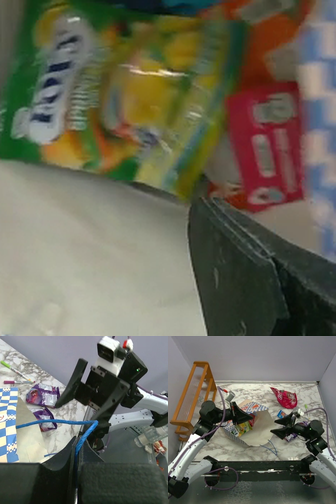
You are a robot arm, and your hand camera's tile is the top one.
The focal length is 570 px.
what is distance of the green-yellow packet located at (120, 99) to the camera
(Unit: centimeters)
40.8 cm.
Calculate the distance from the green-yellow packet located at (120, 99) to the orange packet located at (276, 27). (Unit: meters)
0.120 m.
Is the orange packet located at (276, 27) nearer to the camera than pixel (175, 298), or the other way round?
Pixel (175, 298).
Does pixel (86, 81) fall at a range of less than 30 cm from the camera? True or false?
False.
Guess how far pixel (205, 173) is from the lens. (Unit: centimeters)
40.9 cm.
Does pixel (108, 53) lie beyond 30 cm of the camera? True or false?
True.
